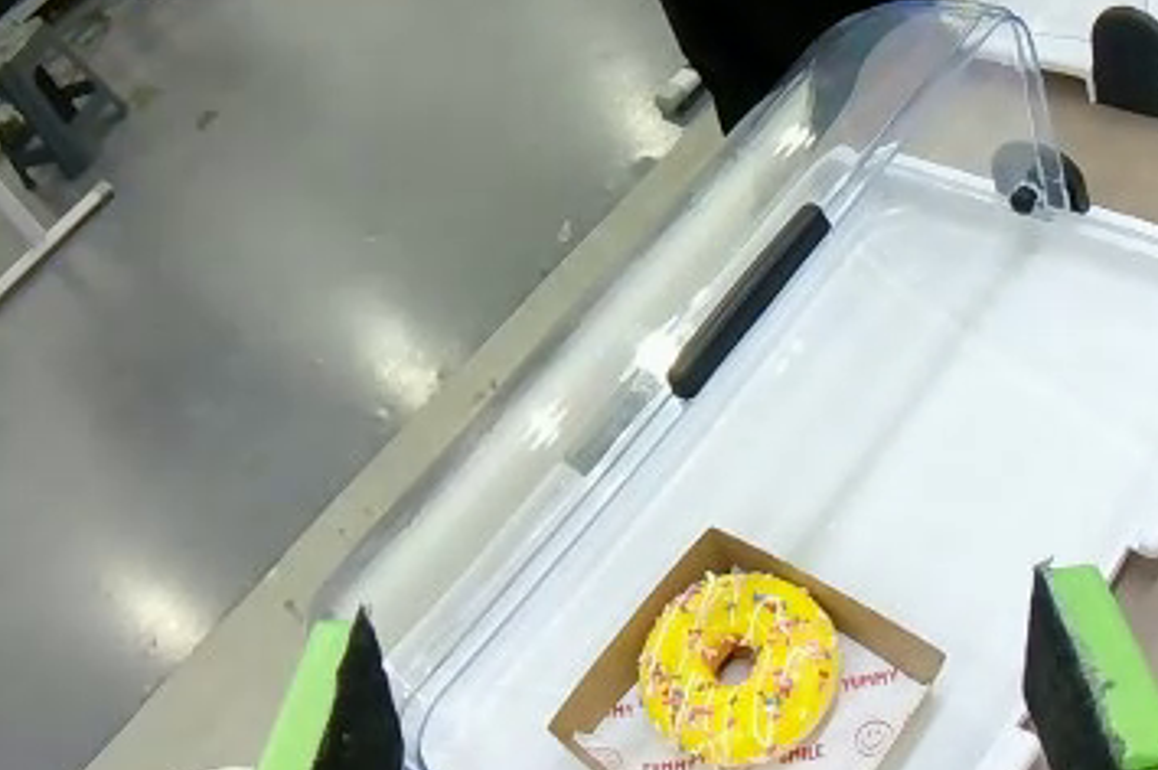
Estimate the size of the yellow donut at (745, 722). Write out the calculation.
Physical span ≈ 9.1 cm
Opposite edges: (670, 739), (811, 598)
Span in pixels = √((811 − 670)² + (739 − 598)²) = 199 px
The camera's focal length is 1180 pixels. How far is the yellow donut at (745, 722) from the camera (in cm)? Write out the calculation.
Depth = focal length × physical span ÷ span in pixels = 1180 × 9.1 ÷ 199 = 54.0 cm
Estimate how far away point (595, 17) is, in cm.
276.3
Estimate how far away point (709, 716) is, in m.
0.504
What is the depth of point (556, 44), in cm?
275.0
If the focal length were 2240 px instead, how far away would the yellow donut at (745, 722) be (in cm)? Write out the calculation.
Depth = focal length × physical span ÷ span in pixels = 2240 × 9.1 ÷ 199 = 102.4 cm
